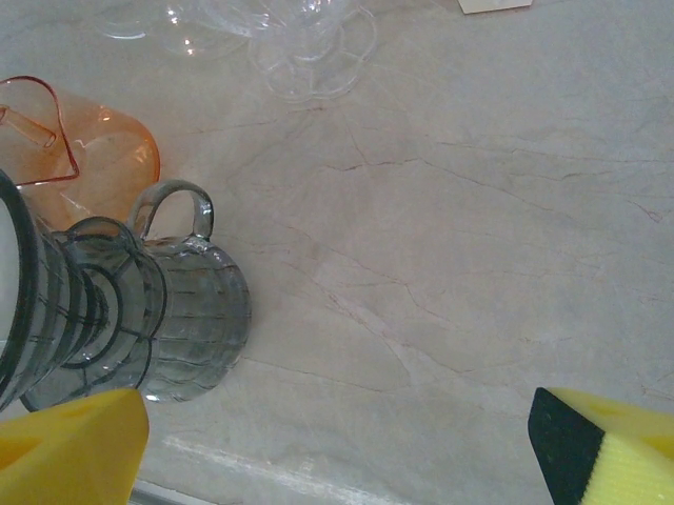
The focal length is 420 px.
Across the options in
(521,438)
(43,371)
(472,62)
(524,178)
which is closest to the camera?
(43,371)

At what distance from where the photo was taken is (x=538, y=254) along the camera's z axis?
0.832 feet

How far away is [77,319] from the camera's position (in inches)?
5.75

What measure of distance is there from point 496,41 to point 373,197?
14.0cm

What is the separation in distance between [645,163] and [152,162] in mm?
343

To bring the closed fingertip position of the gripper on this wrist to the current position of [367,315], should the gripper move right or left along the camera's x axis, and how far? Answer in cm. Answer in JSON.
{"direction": "right", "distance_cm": 2.1}

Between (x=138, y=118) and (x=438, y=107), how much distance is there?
239mm

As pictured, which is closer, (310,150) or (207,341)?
(207,341)

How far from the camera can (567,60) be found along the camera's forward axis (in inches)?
10.78

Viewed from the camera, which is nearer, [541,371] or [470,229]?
[541,371]

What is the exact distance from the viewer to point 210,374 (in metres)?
0.250

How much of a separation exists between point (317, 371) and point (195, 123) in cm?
21.3

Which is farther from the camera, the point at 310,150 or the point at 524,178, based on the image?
the point at 310,150

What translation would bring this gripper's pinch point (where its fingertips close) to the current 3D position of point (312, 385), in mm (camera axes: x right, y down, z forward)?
(-14, 50, 174)

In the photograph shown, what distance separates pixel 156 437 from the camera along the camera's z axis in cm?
28.1

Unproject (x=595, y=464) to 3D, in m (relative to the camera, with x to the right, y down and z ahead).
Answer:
(0.046, 0.037, 0.071)

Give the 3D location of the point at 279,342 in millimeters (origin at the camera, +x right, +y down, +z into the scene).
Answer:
(-35, 59, 277)

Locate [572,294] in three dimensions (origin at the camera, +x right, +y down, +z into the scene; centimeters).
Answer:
(14.4, 2.4, 24.5)

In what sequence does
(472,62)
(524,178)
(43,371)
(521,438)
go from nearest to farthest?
(43,371) → (521,438) → (524,178) → (472,62)

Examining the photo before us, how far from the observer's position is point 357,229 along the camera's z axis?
0.281 meters

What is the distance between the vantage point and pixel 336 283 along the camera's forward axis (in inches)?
10.90

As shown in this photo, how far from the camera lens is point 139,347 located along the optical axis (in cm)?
18.4

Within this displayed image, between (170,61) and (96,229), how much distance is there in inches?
8.11

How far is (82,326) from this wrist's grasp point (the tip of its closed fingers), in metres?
0.110

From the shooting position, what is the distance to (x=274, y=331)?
0.915 feet

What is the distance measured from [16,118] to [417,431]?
1.132ft

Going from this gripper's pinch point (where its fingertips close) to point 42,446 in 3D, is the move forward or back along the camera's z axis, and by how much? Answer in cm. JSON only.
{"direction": "back", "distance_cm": 2.7}
